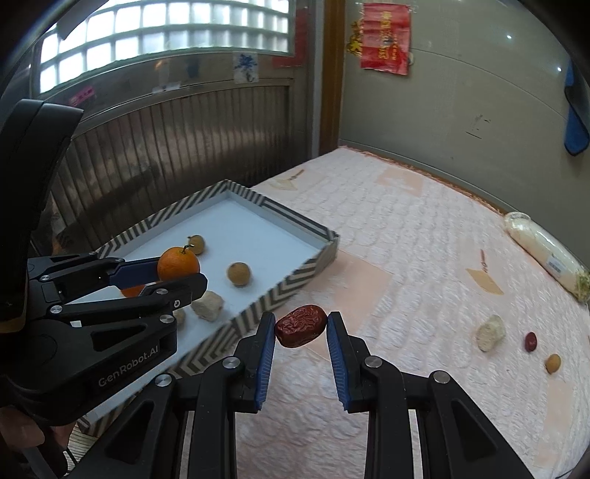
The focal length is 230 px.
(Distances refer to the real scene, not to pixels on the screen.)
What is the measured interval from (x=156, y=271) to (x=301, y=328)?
0.118m

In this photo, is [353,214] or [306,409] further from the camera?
[353,214]

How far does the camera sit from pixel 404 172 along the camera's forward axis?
503 mm

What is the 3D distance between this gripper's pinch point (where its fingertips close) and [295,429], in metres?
0.092

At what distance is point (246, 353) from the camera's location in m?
0.087

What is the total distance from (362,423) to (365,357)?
11.0 cm

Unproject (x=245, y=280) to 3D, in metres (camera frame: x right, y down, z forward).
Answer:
(-0.052, 0.020, 0.229)

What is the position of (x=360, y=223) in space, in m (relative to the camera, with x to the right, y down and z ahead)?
(0.097, -0.058, 0.329)

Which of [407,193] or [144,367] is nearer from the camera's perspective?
[144,367]

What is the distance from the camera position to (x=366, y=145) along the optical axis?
709 mm

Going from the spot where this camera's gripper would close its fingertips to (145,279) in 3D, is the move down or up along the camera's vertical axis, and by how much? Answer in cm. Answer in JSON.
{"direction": "up", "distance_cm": 2.4}

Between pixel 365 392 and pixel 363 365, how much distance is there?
11 mm

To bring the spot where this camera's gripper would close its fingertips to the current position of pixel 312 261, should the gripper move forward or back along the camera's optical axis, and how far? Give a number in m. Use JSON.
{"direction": "forward", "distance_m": 0.095}

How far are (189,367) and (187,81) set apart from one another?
0.466 meters

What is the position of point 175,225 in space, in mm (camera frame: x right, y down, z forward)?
(-188, -57, 315)

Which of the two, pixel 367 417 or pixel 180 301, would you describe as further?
pixel 367 417

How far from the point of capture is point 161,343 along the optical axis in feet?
0.265

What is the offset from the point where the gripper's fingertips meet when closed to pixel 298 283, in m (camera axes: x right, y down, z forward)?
(0.000, -0.015, 0.095)

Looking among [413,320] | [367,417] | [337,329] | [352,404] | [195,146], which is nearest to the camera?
[352,404]

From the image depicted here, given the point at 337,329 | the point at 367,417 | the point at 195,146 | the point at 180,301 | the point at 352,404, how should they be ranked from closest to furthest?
1. the point at 352,404
2. the point at 337,329
3. the point at 180,301
4. the point at 367,417
5. the point at 195,146

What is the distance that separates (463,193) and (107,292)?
760 millimetres

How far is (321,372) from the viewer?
0.575 ft

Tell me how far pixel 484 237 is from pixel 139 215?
679 millimetres

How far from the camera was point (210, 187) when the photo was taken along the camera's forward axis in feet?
1.083

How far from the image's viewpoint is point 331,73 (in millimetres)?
545

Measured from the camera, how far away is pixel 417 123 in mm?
551

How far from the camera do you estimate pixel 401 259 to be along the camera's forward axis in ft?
0.906
